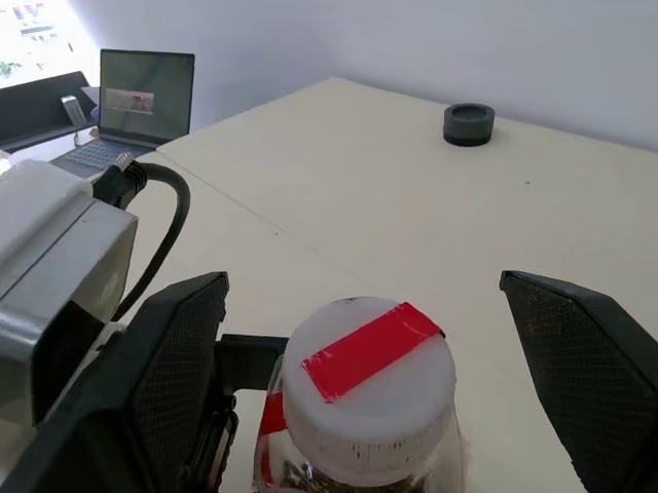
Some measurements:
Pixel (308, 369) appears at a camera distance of 0.086 m.
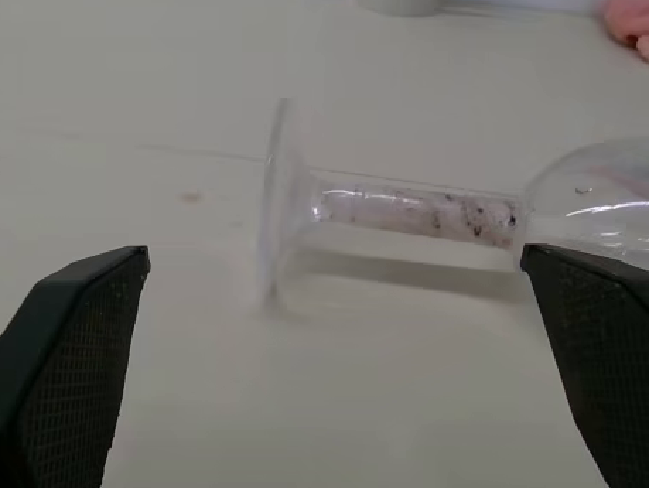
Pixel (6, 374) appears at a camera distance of 0.059 m.
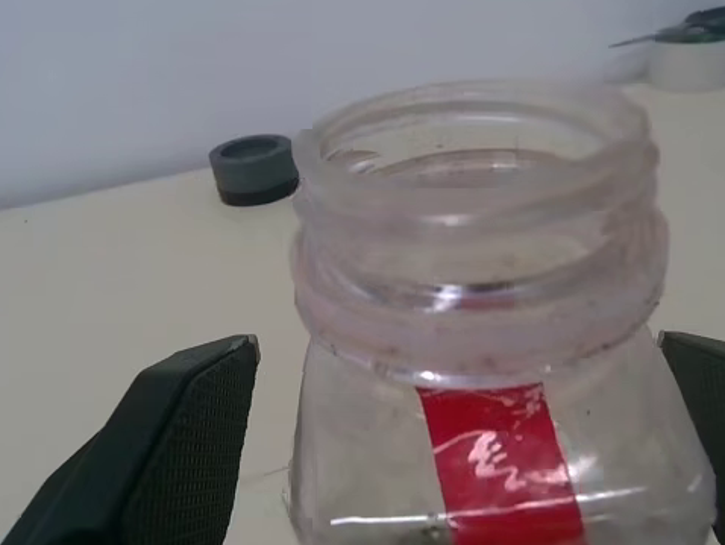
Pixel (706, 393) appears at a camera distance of 0.081 m.
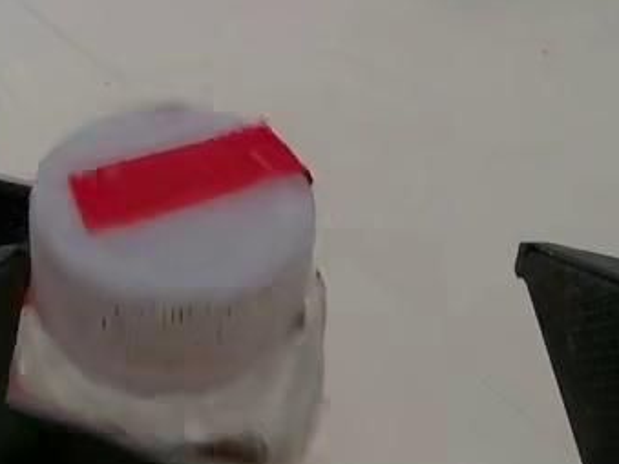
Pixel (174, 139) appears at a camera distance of 0.112 m.
